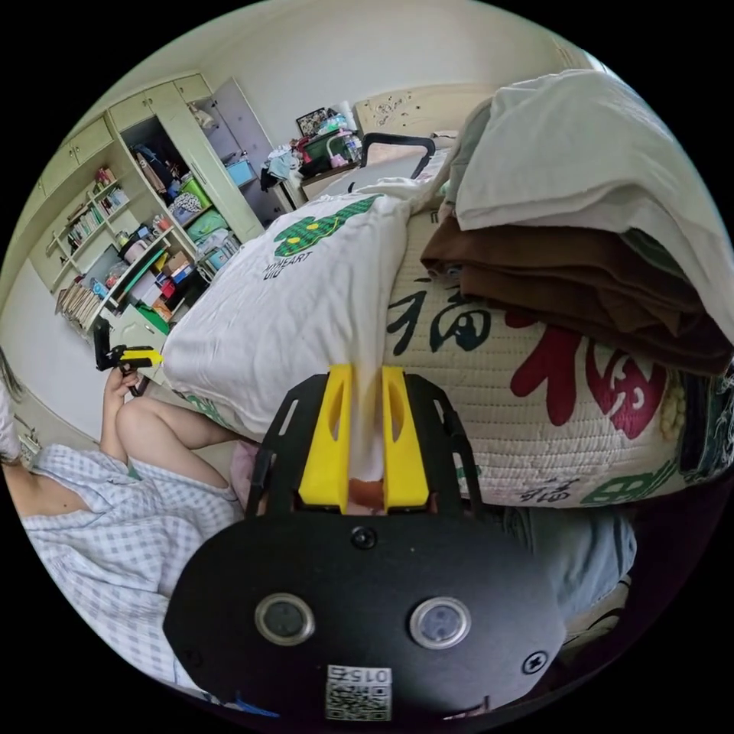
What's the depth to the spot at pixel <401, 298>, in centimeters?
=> Maybe 21.3 centimeters.
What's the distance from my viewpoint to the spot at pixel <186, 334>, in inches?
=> Looks like 13.5 inches.
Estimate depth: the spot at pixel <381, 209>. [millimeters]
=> It's 329 millimeters away.
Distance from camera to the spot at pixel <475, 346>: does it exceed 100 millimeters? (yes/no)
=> yes
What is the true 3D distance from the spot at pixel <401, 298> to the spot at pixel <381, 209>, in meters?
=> Approximately 0.250 meters.
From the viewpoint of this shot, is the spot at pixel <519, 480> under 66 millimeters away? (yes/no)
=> no
